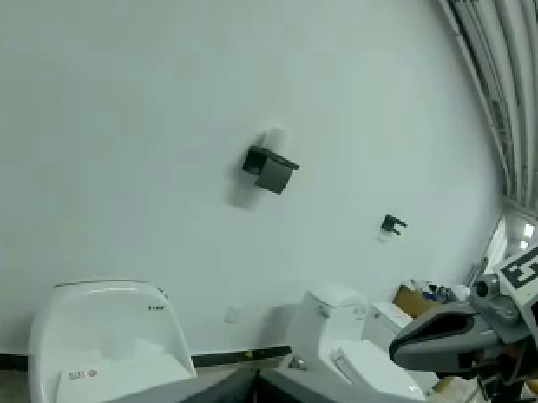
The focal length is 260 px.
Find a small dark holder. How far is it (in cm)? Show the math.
Position in the image: (268, 167)
Opposite edges: (245, 157), (287, 181)
Size in the image = √((287 - 245)² + (181 - 157)²) = 48 px
Real size ≈ 18.3 cm
Depth = focal length × real size / size in the image = 260 × 18.3 / 48 = 99.1 cm
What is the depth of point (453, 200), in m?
2.176
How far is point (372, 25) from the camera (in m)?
0.996
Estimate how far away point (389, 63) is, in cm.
114.2
